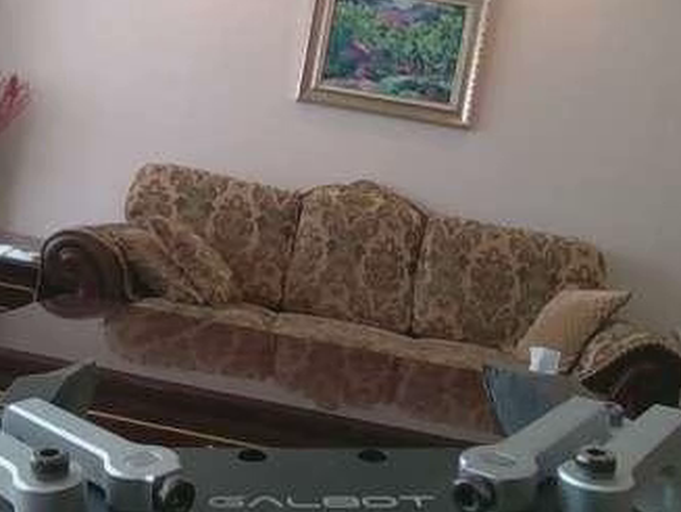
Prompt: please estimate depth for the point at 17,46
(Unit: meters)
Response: 3.690m

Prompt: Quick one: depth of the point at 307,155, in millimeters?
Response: 3736mm

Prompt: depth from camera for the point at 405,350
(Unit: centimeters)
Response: 304.2cm

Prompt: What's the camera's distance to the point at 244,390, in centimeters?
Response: 175.4cm

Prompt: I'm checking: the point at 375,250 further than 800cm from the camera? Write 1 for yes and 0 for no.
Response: 0

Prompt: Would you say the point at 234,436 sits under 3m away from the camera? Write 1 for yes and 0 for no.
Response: 1

